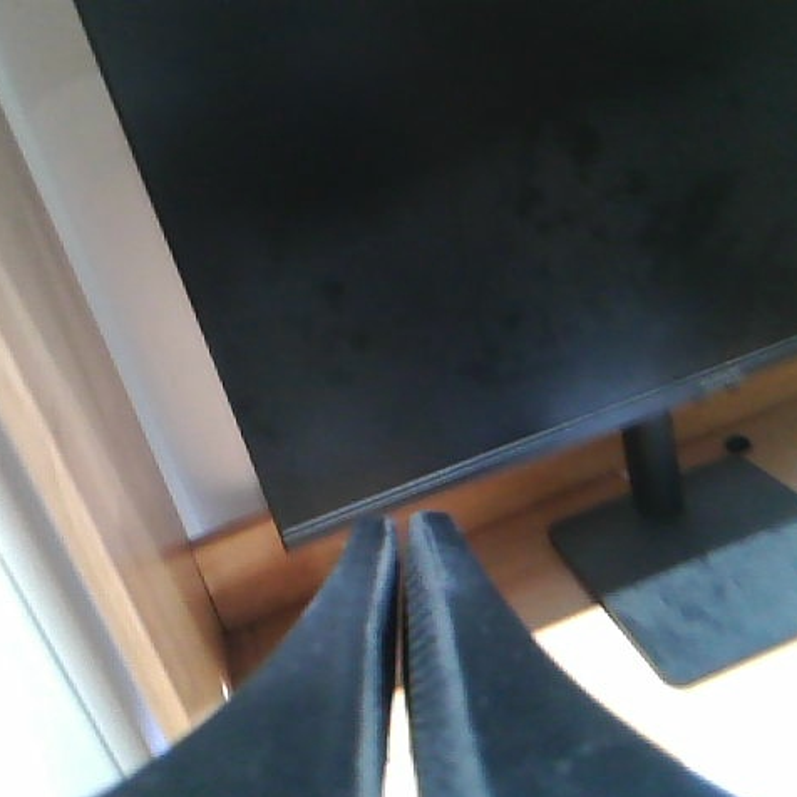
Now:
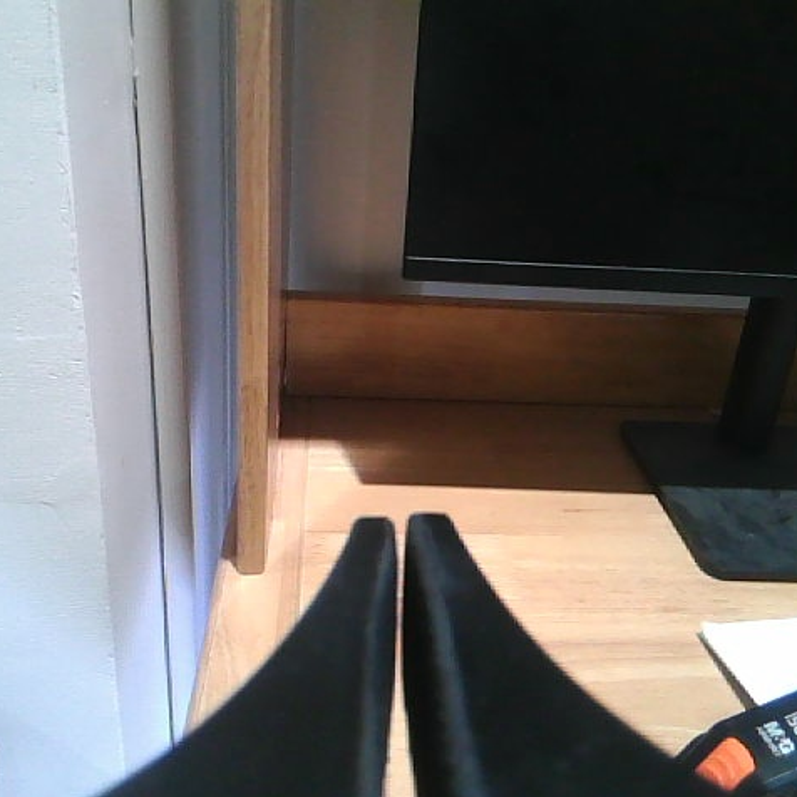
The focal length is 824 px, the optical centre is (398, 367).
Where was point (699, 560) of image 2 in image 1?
[659, 674]
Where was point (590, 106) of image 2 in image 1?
[391, 326]
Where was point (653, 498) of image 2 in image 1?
[601, 614]
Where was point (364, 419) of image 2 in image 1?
hidden
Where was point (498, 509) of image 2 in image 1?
hidden
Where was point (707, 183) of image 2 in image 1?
[524, 346]
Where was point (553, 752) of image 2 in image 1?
on the gripper
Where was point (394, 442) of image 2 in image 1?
hidden
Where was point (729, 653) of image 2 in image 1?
[717, 779]
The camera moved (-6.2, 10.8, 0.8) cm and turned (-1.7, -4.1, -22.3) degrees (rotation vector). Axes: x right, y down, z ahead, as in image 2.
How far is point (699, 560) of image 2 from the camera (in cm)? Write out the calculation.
Match in image 1: (659, 674)
Lens distortion: small
Without the rotation = (659, 674) rotated by (1.7, 4.1, 22.3) degrees = (586, 740)
Shift in y = 740 - 560 = 180 px
Pixels from centre = 740 - 367 = 373 px
Depth = (focal length * move down - pixels from centre * move ahead) / shift = (824 * 10.8 - 373 * 0.8) / 180 = (8899.2 - 298.4) / 180 = 8600.8 / 180 = 47.8 cm
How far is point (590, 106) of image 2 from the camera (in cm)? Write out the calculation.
Match in image 1: (391, 326)
Lens distortion: small
Without the rotation = (391, 326) rotated by (1.7, 4.1, 22.3) degrees = (469, 314)
Shift in y = 314 - 106 = 208 px
Pixels from centre = 314 - 367 = -53 px
Depth = (focal length * move down - pixels from centre * move ahead) / shift = (824 * 10.8 - (-53) * 0.8) / 208 = (8899.2 - (-42.4)) / 208 = 8941.6 / 208 = 43.0 cm
